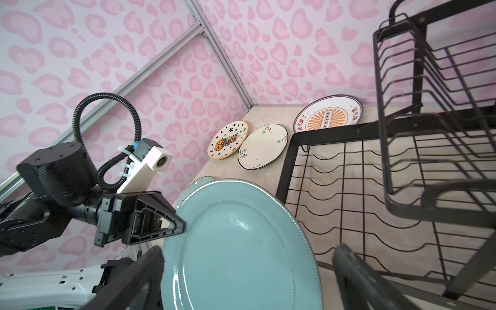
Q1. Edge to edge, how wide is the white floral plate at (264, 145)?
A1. 19.8 cm

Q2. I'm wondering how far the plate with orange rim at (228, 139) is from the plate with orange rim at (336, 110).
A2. 44.4 cm

